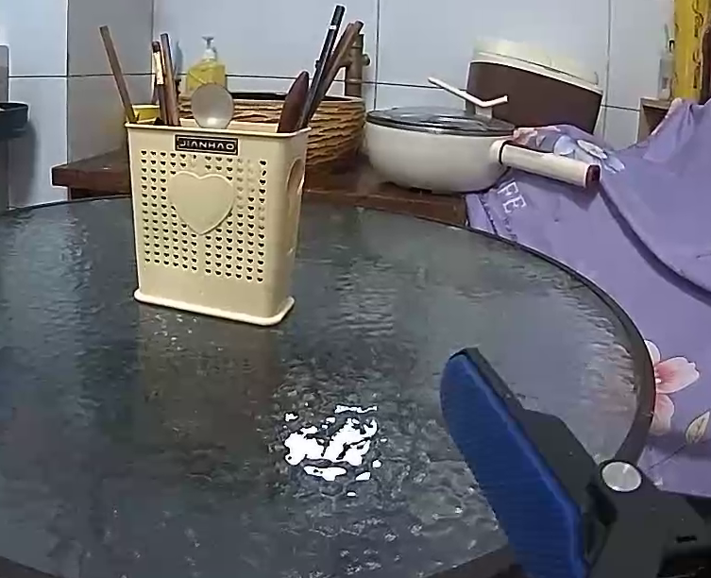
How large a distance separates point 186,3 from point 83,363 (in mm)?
1258

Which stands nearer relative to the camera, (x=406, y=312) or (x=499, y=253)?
(x=406, y=312)

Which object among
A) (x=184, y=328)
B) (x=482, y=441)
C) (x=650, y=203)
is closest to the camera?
(x=482, y=441)

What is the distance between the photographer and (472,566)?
0.248 m

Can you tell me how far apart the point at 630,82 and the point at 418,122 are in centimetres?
73.1

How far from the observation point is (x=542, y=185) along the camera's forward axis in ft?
3.078

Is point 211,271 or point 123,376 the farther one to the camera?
point 211,271

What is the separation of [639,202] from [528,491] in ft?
2.937

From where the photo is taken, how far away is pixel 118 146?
1285 millimetres

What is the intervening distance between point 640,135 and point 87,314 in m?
1.362

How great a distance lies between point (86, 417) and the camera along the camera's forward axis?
322 mm

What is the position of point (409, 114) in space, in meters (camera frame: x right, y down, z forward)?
(0.106, -0.312, 1.033)

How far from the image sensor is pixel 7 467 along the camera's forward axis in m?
0.262

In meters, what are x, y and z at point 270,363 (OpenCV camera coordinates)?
(-0.060, 0.055, 0.421)

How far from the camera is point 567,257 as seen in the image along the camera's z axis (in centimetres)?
87.2

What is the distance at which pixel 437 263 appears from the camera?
67.7cm

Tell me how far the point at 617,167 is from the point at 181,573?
913mm

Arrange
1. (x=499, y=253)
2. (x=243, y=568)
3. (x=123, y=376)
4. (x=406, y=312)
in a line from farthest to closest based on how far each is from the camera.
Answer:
(x=499, y=253), (x=406, y=312), (x=123, y=376), (x=243, y=568)

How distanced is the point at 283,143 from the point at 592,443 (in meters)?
0.305

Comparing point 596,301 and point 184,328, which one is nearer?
point 184,328

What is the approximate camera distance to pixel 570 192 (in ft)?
2.963

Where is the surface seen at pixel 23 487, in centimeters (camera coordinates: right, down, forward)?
(-16.1, 11.1, 25.2)

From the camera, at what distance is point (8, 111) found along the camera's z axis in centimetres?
93.6
